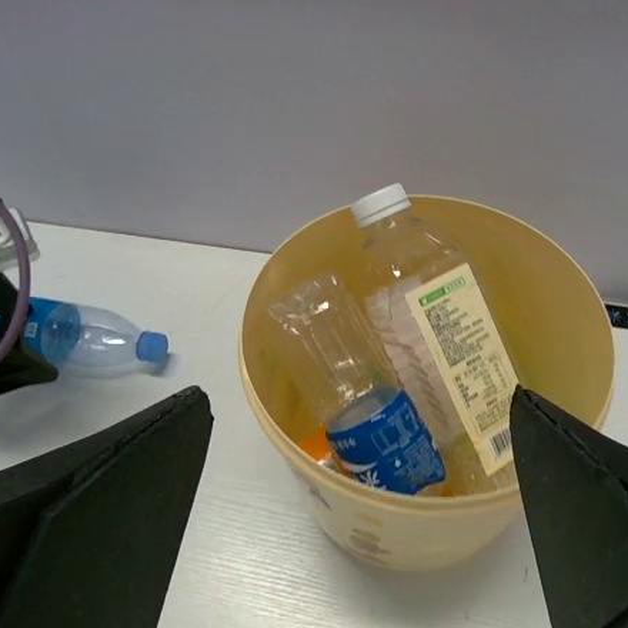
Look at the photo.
the blue label located at (390, 453) L/R	Right.
axial distance tip to the blue label located at (390, 453)	9.1 centimeters.
sideways move to the bin located at (545, 303)	12.6 centimeters to the right.
distance camera to the bin located at (545, 303)	41.5 centimeters.
